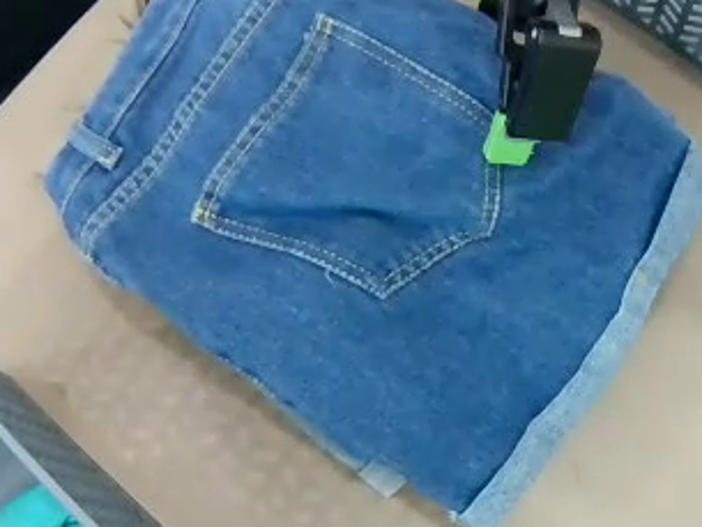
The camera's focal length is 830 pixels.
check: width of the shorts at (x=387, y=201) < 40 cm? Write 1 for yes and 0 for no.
1
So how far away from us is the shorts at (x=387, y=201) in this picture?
It's about 0.390 m away.
